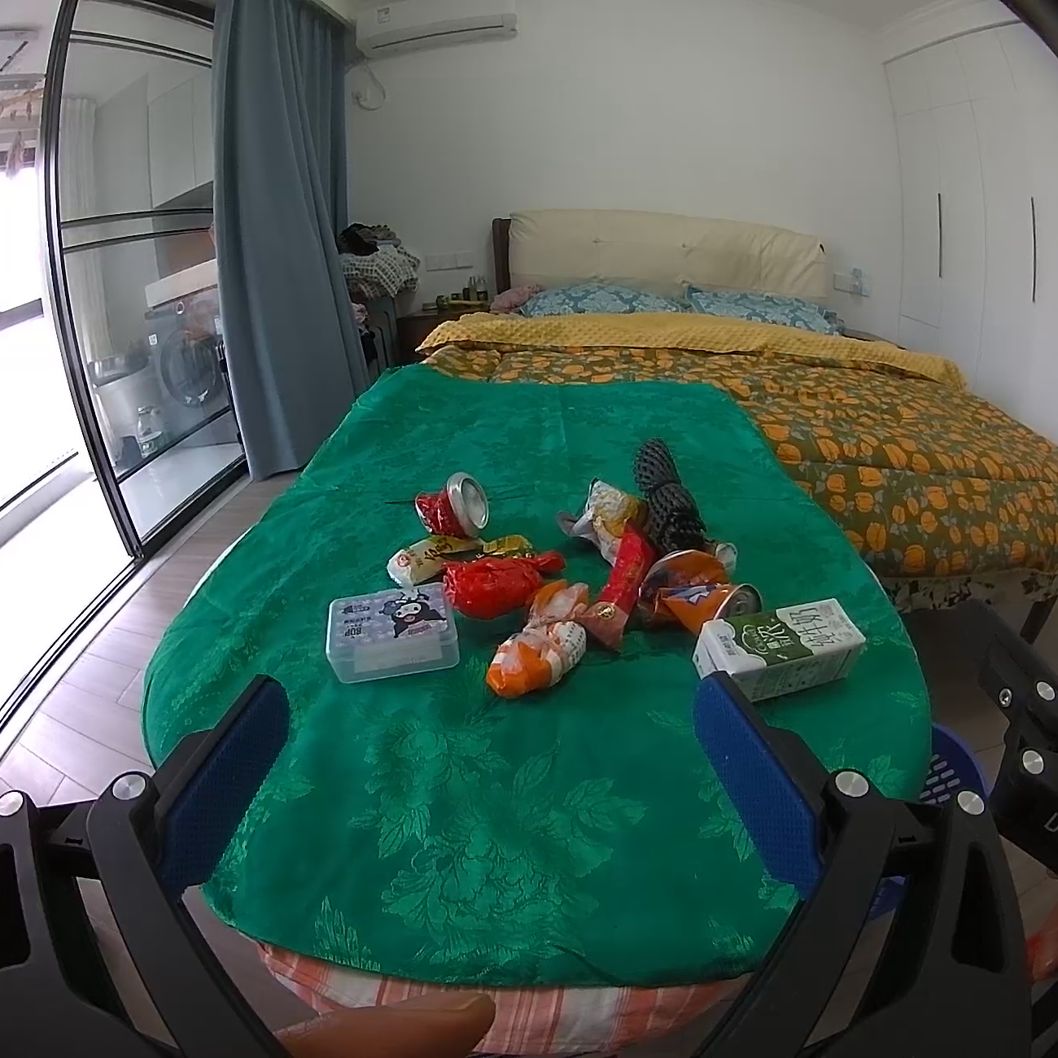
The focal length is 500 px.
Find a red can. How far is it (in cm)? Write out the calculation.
Position in the image: (458, 509)
Opposite edges: (442, 489), (471, 539)
Apparent span = √((471 − 442)² + (539 − 489)²) = 58 px
True span ≈ 5.0 cm
Depth = focal length × true span ÷ apparent span = 500 × 5.0 ÷ 58 = 43.1 cm
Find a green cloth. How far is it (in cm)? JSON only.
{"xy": [431, 828], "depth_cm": 23.3}
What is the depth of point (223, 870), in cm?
20.2
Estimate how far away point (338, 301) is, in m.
1.914
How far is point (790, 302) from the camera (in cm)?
190.2
